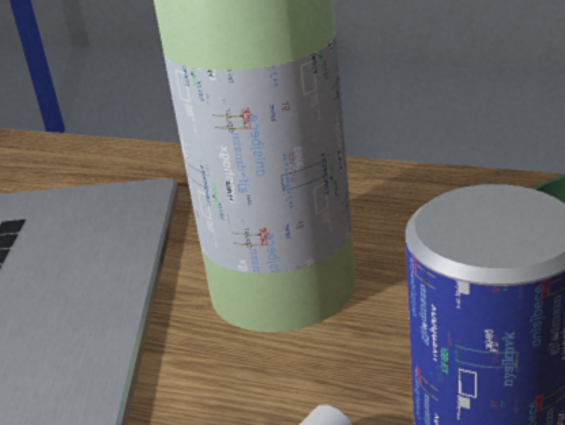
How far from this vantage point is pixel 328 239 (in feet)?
1.48

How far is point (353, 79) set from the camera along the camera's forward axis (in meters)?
2.74

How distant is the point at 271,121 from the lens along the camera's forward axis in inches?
15.88

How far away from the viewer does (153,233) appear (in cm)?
55.3

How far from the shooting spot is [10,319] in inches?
19.19

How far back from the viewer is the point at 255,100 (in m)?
0.40

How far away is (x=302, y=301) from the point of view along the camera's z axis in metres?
0.46

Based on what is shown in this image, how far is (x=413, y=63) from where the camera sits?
2812 millimetres

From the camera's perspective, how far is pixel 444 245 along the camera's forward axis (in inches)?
12.71

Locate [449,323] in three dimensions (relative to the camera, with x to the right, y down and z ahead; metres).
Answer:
(0.066, 0.044, 0.323)

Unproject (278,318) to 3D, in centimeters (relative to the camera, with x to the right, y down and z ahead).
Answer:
(-0.2, 5.8, 46.1)

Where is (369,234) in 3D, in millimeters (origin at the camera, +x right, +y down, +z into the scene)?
(57, 15, 544)
